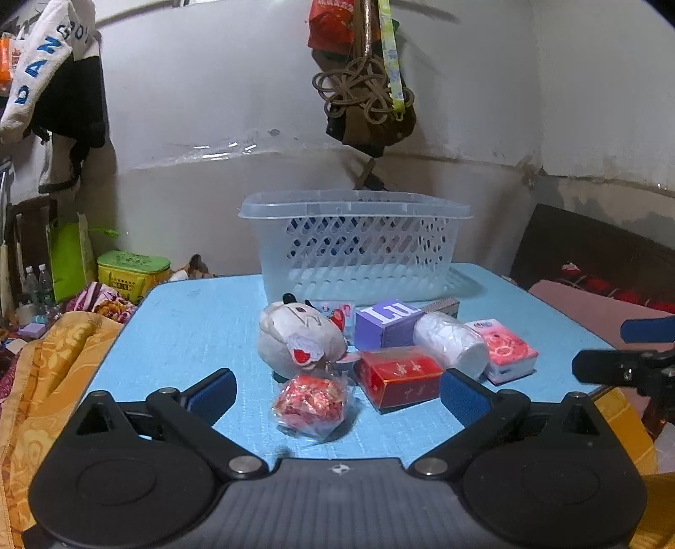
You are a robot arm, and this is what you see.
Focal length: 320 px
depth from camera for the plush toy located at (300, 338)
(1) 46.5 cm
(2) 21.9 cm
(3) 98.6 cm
2
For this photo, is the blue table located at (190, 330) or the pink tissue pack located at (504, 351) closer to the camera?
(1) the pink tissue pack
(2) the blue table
1
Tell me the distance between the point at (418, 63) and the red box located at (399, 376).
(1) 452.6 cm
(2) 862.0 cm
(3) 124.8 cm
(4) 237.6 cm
3
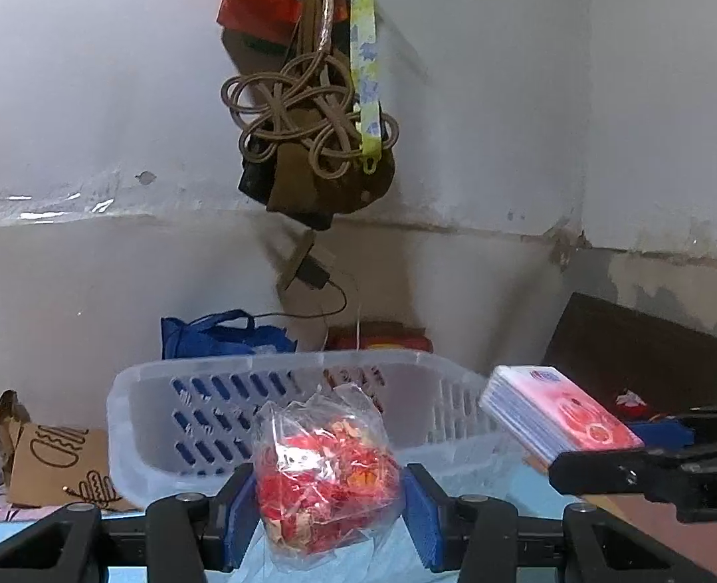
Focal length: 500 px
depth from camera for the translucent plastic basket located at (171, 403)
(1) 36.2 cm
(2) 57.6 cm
1
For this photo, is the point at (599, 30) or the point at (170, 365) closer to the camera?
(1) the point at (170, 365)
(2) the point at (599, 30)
1
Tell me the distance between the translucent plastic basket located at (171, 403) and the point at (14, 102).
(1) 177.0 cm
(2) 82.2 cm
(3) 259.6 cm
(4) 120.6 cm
2
